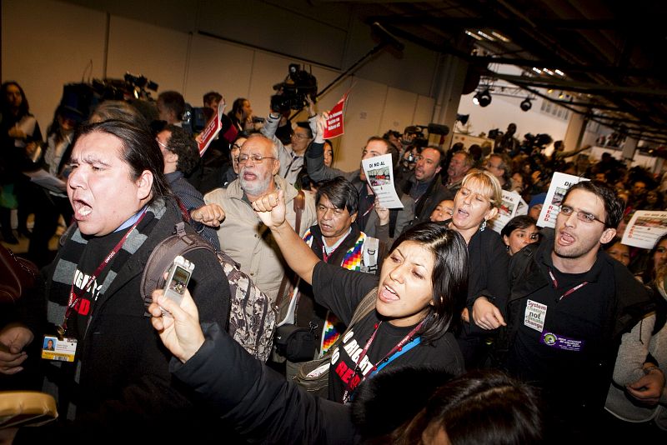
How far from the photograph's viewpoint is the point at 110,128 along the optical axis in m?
1.41

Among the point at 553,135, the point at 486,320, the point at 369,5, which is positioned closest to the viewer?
the point at 486,320

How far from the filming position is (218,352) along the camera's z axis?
35.0 inches

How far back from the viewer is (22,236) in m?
4.84

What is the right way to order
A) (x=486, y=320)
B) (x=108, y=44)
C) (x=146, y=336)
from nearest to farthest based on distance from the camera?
(x=146, y=336) → (x=486, y=320) → (x=108, y=44)

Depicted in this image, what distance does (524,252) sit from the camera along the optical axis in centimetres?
257

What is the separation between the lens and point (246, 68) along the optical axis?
741 cm

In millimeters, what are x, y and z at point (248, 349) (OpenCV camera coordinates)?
(-398, 599, 1666)

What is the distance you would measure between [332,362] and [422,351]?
1.51 ft

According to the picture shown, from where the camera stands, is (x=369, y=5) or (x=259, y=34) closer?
(x=259, y=34)

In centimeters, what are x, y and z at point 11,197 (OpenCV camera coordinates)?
(-365, -28, 401)

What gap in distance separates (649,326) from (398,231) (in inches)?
80.9

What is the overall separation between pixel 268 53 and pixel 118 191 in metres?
7.21

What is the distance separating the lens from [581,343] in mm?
2199

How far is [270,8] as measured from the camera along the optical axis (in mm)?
7375

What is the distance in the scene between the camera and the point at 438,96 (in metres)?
12.4

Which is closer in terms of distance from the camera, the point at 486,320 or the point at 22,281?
the point at 22,281

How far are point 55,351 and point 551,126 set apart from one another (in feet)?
111

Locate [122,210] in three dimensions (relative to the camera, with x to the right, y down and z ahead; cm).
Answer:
(-83, -5, 139)

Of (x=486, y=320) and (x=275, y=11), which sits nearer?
(x=486, y=320)

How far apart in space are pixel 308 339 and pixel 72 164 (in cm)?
171

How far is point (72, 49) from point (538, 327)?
6749 millimetres

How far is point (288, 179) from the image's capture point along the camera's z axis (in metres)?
4.67
